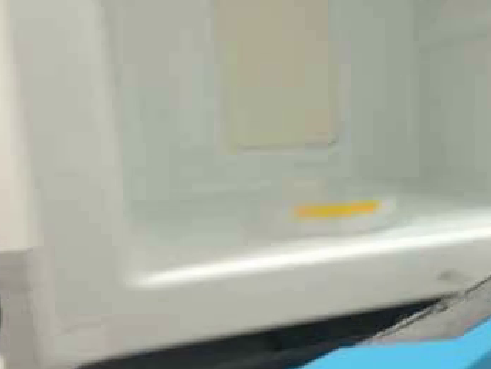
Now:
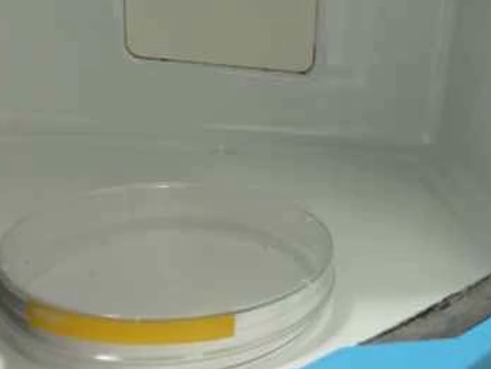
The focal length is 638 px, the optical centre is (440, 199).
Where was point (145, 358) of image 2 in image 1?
[343, 227]
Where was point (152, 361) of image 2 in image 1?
[346, 228]
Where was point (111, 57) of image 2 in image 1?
[215, 152]
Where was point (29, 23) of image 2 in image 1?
[165, 139]
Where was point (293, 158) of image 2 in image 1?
[337, 193]
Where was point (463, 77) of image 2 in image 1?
[430, 128]
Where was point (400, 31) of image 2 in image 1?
[386, 109]
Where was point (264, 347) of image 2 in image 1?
[386, 224]
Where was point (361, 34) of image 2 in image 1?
[363, 115]
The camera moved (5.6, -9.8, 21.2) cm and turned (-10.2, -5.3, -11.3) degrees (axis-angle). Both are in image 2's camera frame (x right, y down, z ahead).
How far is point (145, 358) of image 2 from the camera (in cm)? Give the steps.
Match in image 1: (343, 227)
Lens distortion: small
With the camera's turn undone = (343, 227) rotated by (10.2, 5.3, 11.3) degrees = (409, 100)
Parallax in x = 409 - 145 = 264 px
Pixels from centre = 409 - 440 = -31 px
Depth = (focal length * move right - pixels from centre * move ahead) / parallax = (638 * 5.6 - (-31) * 21.2) / 264 = (3572.8 - (-657.2)) / 264 = 4230 / 264 = 16.0 cm
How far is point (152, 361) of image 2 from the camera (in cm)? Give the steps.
Match in image 1: (346, 228)
Lens distortion: small
With the camera's turn undone = (346, 228) rotated by (10.2, 5.3, 11.3) degrees = (412, 102)
Parallax in x = 412 - 152 = 260 px
Pixels from centre = 412 - 440 = -28 px
Depth = (focal length * move right - pixels from centre * move ahead) / parallax = (638 * 5.6 - (-28) * 21.2) / 260 = (3572.8 - (-593.6)) / 260 = 4166.4 / 260 = 16.0 cm
